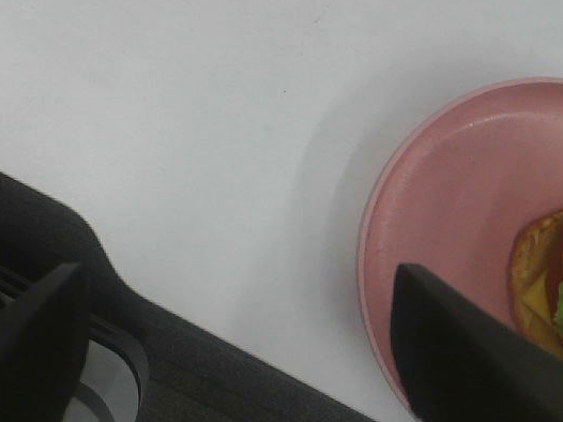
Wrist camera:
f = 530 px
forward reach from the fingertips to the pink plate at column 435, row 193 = 17.2 cm.
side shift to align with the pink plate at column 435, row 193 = 11.2 cm right.
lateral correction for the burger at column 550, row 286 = Right.
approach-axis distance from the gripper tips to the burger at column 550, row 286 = 11.5 cm.
